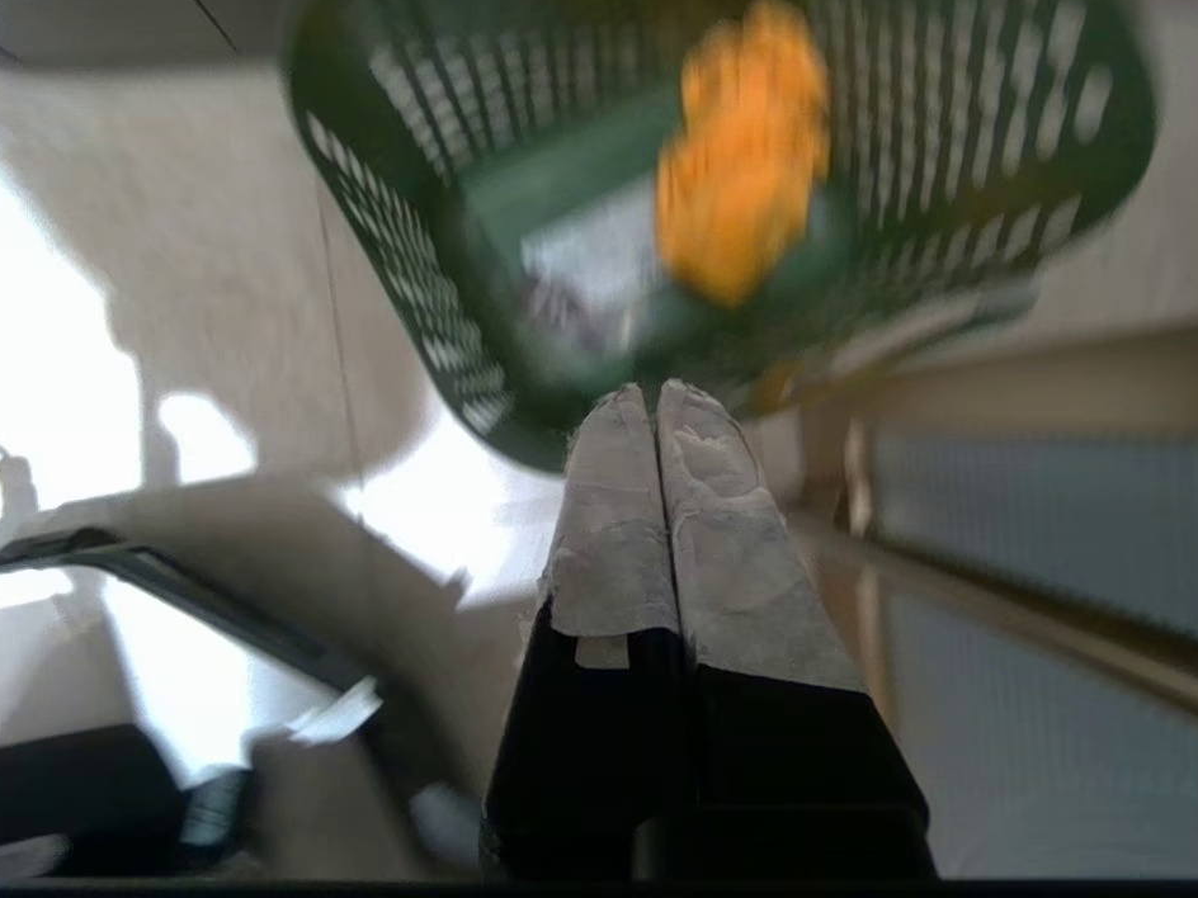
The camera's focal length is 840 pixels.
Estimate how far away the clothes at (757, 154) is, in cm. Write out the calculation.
True size ≈ 12.0 cm
Edge pixels: (675, 133), (824, 172)
Size in the image = √((824 - 675)² + (172 - 133)²) = 154 px
Depth = focal length · true size / size in the image = 840 · 12.0 / 154 = 65.5 cm
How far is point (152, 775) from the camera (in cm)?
45.7
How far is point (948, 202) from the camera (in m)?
0.566
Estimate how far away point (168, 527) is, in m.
0.672
